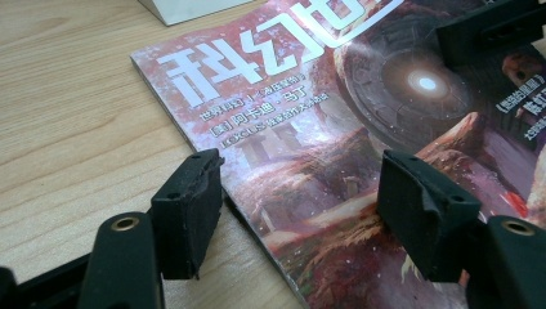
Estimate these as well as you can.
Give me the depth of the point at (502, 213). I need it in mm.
109 mm

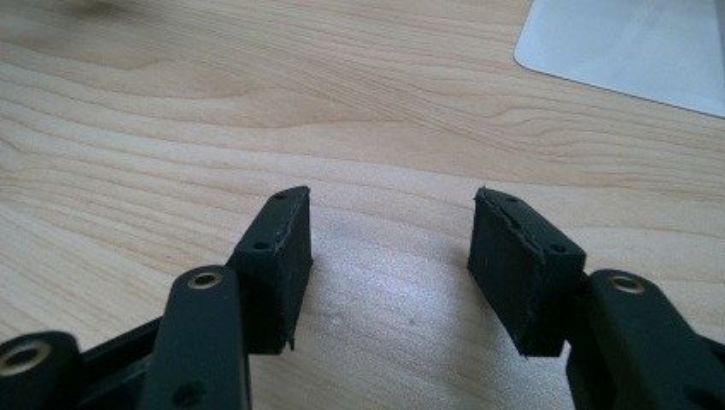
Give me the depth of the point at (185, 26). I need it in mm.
182 mm

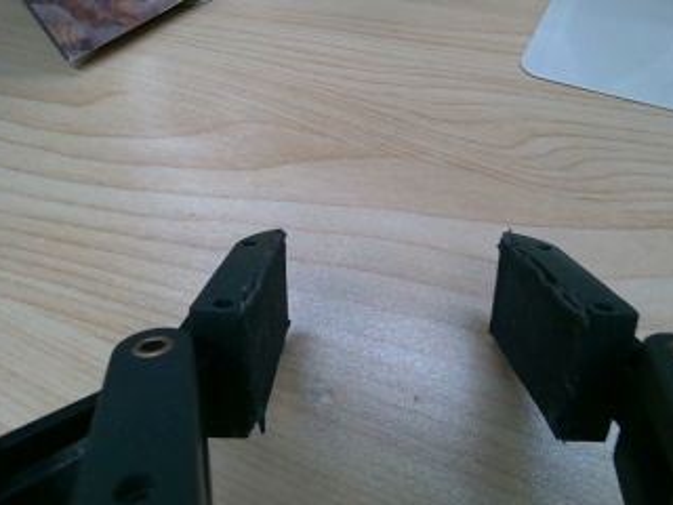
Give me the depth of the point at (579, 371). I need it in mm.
67 mm

